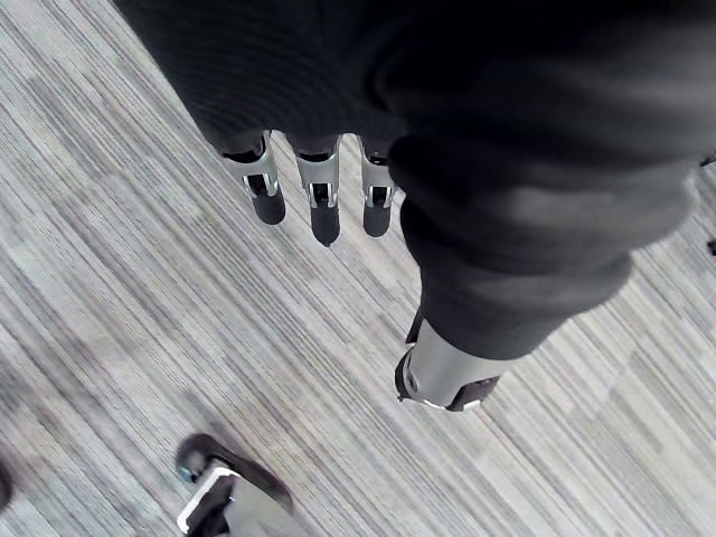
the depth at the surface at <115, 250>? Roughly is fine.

55 cm

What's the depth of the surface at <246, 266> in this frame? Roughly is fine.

60 cm

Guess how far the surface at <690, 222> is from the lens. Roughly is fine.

103 cm

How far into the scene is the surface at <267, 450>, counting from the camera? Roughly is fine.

56 cm

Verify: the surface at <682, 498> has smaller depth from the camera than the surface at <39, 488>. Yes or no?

No

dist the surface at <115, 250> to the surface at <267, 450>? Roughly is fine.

41 cm

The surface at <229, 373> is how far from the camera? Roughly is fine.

56 cm

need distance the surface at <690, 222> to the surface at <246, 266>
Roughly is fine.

129 cm

